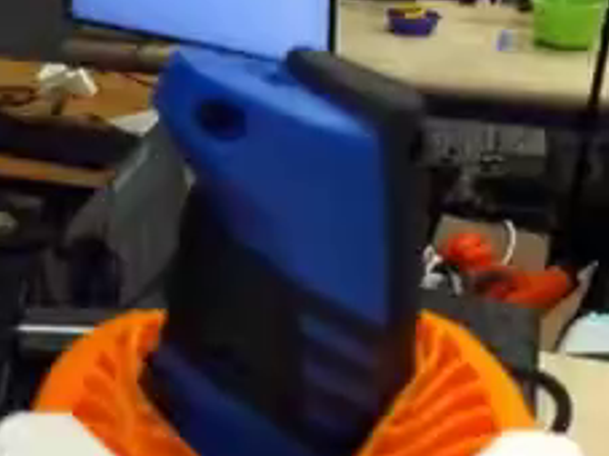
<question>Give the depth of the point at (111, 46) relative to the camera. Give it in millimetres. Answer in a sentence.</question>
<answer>In this image, the depth of the point at (111, 46) is roughly 2096 millimetres.</answer>
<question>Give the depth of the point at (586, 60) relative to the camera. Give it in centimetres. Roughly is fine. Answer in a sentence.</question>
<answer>The depth of the point at (586, 60) is 230 centimetres.</answer>
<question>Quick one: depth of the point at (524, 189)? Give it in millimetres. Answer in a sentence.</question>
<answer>The point at (524, 189) has a depth from the camera of 2715 millimetres.</answer>
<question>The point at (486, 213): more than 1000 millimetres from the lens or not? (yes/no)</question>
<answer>yes</answer>
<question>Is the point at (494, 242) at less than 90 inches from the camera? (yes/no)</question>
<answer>yes</answer>
